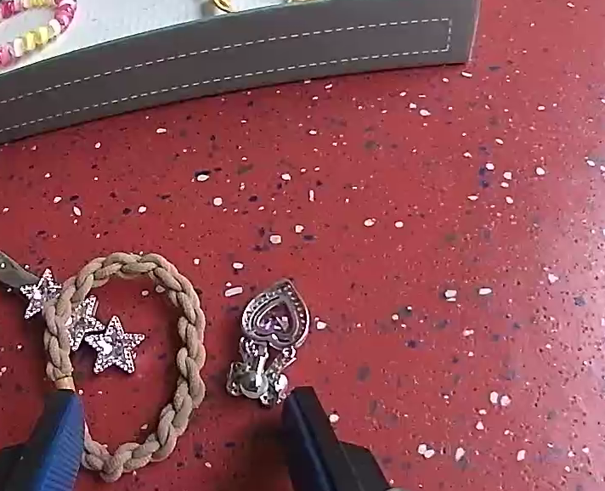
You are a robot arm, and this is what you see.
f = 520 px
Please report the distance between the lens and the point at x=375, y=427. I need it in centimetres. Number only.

13

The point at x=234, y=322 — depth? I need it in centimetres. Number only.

14

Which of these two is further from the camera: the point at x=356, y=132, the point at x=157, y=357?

point at x=356, y=132

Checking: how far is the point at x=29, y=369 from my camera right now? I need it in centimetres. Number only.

14

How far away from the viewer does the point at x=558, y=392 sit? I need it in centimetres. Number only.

13

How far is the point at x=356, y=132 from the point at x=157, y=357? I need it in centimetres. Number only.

10

